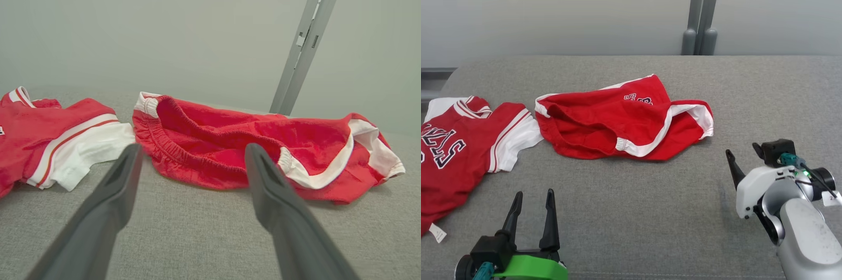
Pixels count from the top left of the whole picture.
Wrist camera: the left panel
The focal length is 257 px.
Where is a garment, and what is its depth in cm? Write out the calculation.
Location: (217, 136)
Edge pixels: (137, 138), (402, 163)
Apparent span = sqrt((402 - 137)^2 + (163 - 138)^2) = 266 px
Actual span: about 33.8 cm
Depth = focal length * actual span / apparent span = 257 * 33.8 / 266 = 32.7 cm
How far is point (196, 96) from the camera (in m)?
0.818
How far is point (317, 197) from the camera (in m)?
0.279
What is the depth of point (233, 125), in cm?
38.0
